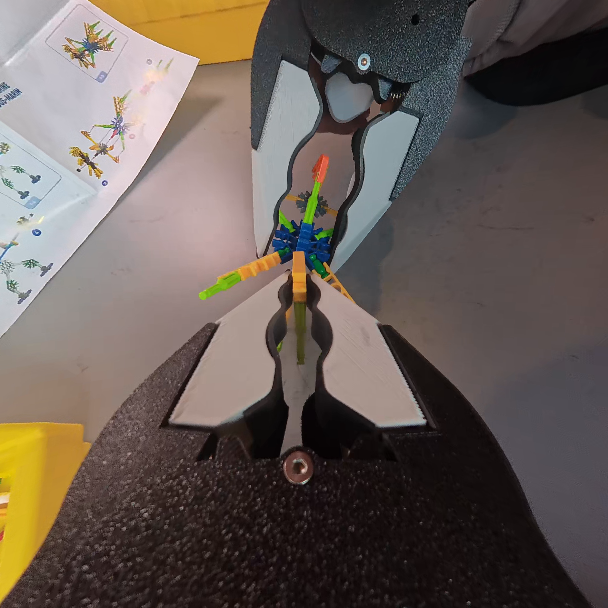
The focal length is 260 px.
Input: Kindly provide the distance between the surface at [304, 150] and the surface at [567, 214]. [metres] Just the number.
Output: 0.225
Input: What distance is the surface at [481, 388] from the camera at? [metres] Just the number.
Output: 0.158
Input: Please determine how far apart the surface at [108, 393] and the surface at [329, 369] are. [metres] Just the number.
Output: 0.202
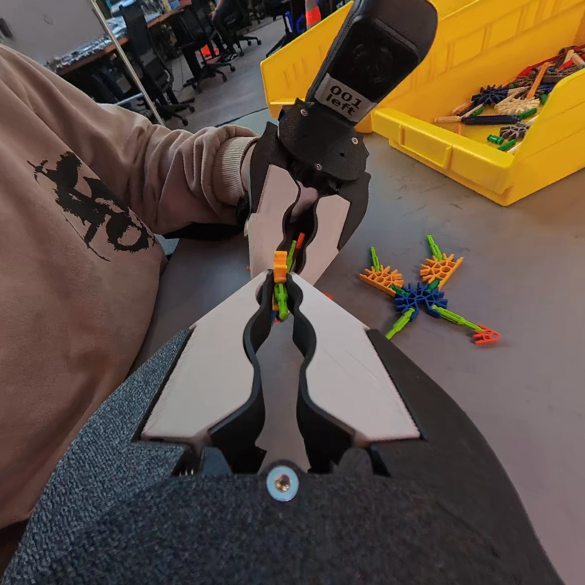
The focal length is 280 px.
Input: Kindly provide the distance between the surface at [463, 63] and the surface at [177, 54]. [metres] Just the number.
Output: 5.134
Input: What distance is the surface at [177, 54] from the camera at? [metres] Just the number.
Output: 4.045
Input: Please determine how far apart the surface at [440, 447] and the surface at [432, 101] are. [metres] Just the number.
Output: 0.444
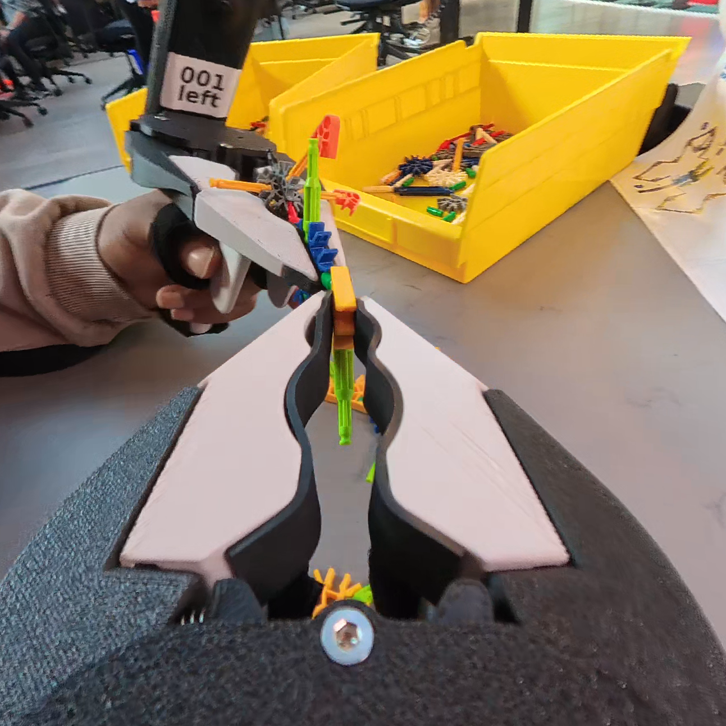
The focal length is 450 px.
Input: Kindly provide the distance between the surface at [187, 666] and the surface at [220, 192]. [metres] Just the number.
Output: 0.176
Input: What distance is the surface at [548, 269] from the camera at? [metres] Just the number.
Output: 0.347
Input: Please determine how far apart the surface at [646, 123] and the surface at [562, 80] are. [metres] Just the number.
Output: 0.097
